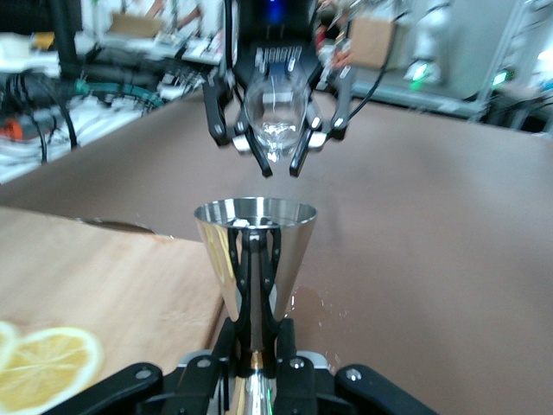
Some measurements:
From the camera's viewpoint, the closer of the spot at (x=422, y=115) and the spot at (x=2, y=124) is the spot at (x=2, y=124).
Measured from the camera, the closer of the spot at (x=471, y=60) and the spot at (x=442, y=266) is the spot at (x=442, y=266).
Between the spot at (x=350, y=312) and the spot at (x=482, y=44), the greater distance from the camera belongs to the spot at (x=482, y=44).
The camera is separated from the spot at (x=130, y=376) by 10.8 centimetres.
